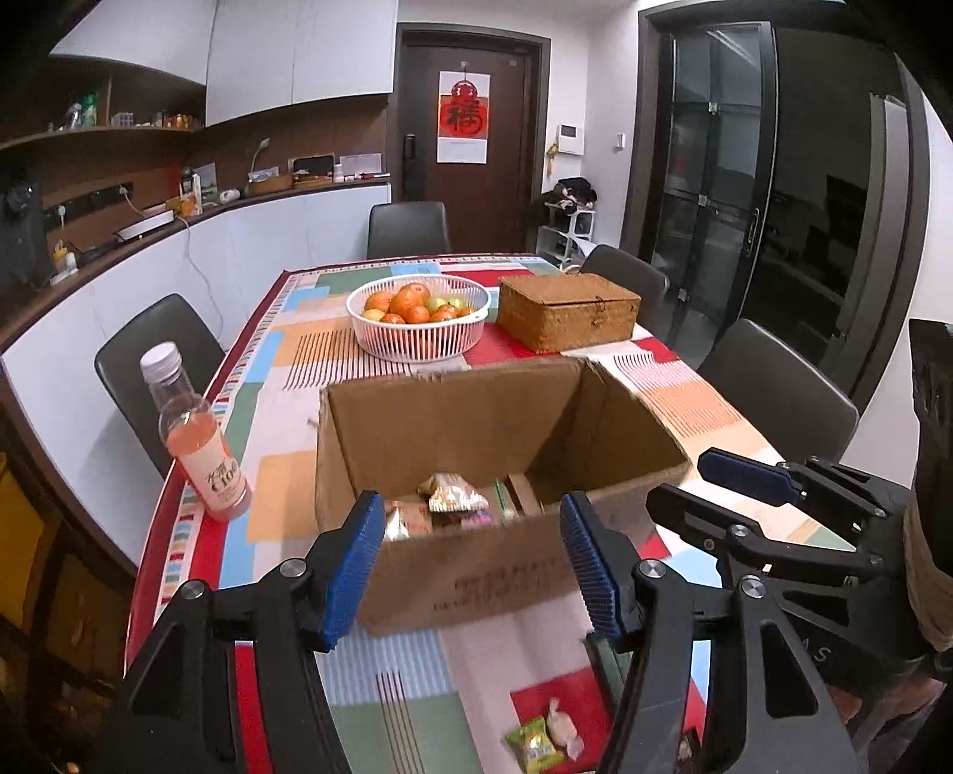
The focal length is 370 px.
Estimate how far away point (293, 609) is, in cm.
6.3
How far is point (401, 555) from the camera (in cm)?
16.7
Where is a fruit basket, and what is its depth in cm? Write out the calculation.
Location: (398, 342)
Opposite edges: (351, 319), (485, 319)
Span in the image = 485 - 351 = 134 px
Real span ≈ 21.1 cm
Depth = focal length · real span / span in the image = 370 · 21.1 / 134 = 58.3 cm
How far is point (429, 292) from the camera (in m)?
0.70
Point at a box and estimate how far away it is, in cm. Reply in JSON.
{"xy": [554, 312], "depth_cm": 57.1}
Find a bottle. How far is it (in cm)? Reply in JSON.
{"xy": [193, 439], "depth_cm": 26.0}
